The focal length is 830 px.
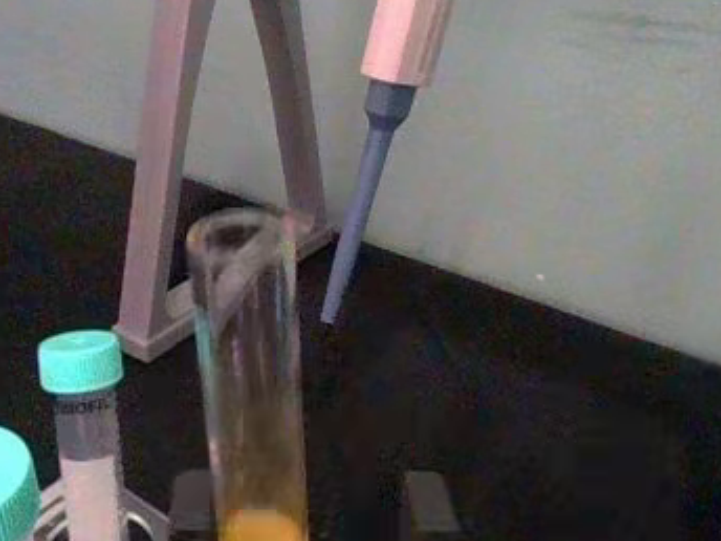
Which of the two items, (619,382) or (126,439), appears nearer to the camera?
(126,439)

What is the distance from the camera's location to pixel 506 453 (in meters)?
0.371

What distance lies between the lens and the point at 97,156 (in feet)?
2.045

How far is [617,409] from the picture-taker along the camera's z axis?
0.402m

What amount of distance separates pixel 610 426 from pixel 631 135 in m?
0.141

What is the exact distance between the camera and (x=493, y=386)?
1.348ft

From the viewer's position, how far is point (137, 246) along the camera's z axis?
0.393 metres

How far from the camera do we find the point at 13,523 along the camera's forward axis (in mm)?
169

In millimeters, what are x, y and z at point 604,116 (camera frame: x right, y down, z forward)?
(120, -77, 421)

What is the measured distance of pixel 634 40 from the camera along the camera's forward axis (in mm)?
398

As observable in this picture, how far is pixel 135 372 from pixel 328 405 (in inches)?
3.83

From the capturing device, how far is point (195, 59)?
0.365m

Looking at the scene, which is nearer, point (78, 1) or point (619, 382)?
point (619, 382)

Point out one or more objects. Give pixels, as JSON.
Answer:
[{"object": "tube", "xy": [254, 430]}]

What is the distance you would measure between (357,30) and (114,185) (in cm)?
21.9

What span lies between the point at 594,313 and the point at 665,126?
0.369 feet

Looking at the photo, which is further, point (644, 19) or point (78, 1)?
point (78, 1)

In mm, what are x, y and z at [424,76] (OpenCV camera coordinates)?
(22, -68, 289)
